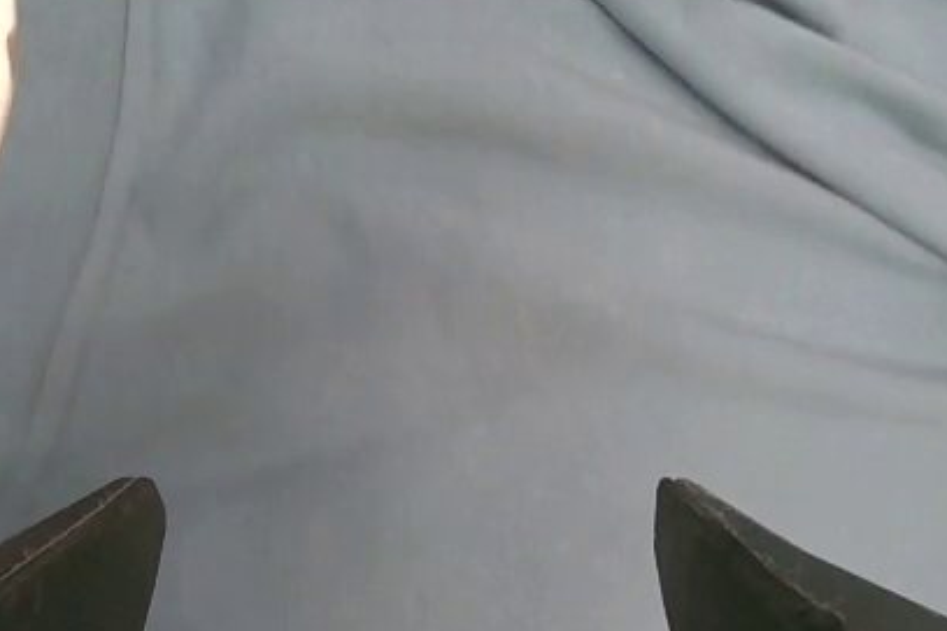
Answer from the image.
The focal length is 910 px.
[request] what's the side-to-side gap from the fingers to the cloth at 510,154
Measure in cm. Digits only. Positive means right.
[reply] 2.3
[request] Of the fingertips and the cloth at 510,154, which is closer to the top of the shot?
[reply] the cloth at 510,154
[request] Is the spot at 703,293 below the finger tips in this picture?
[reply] no
